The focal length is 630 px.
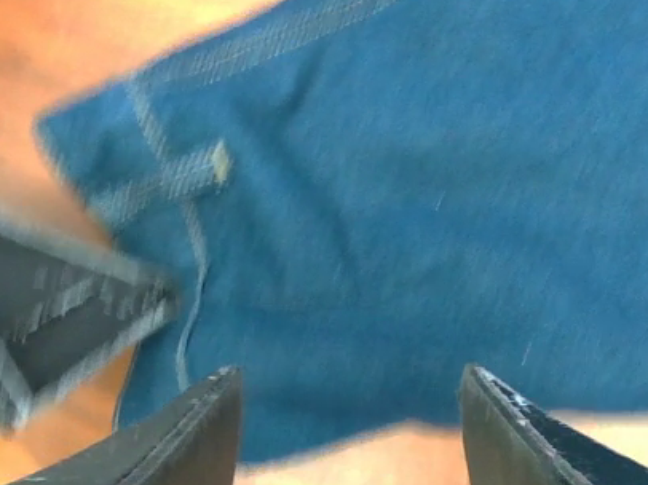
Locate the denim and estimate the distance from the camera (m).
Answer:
(501, 152), 0.231 m

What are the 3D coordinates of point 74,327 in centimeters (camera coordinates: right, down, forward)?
(-8.4, 2.9, 21.3)

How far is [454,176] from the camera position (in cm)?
23.3

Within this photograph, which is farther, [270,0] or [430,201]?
[270,0]

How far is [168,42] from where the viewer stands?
0.947 ft

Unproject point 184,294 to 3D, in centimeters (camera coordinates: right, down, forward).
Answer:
(-5.5, 2.1, 25.1)

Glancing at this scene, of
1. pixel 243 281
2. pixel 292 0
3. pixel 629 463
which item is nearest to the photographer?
pixel 629 463

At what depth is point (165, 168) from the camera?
0.234 meters

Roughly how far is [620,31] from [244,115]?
0.140 m

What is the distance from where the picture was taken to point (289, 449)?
0.245 metres

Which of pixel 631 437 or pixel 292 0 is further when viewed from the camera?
pixel 292 0

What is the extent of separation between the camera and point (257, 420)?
243 millimetres

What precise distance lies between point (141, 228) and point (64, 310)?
49 millimetres

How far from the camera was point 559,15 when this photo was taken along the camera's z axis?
237 mm

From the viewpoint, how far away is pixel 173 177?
235 mm

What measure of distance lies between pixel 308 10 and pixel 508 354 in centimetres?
15.6

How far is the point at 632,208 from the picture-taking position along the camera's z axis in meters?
0.216

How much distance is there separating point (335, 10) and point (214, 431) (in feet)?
0.624
